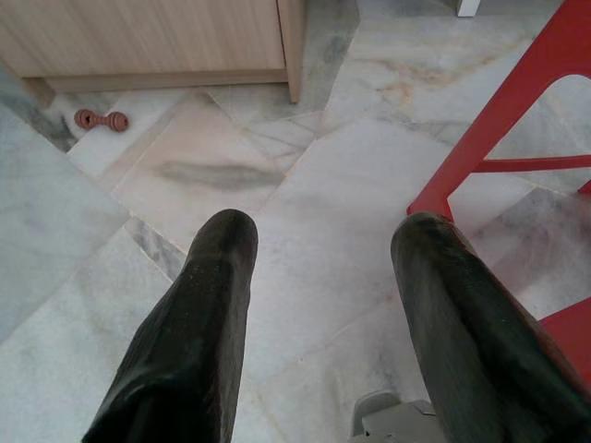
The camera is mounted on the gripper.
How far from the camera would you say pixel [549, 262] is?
23.1 inches.
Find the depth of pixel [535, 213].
24.6 inches.
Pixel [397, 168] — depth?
27.1 inches.
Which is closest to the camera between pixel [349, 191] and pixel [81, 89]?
Pixel [349, 191].
